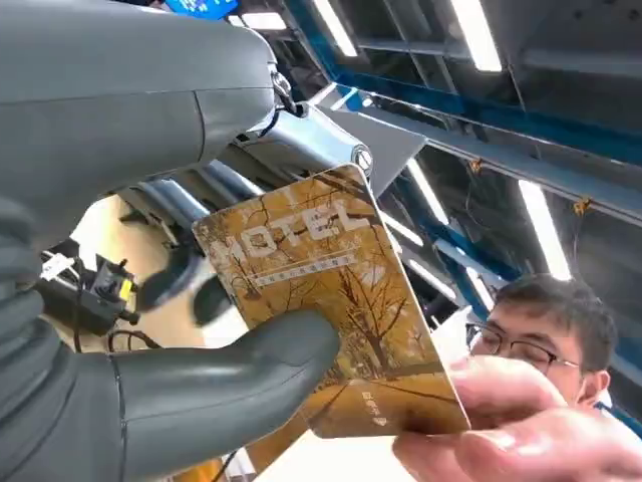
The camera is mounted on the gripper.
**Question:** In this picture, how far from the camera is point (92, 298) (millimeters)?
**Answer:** 574 millimeters, roughly.

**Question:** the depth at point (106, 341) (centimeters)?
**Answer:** Point (106, 341) sits about 60.0 centimeters away.

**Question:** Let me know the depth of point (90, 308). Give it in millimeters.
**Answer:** Point (90, 308) sits about 574 millimeters away.

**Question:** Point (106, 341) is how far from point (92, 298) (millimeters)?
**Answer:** About 69 millimeters apart.

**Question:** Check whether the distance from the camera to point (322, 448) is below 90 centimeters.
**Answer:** yes

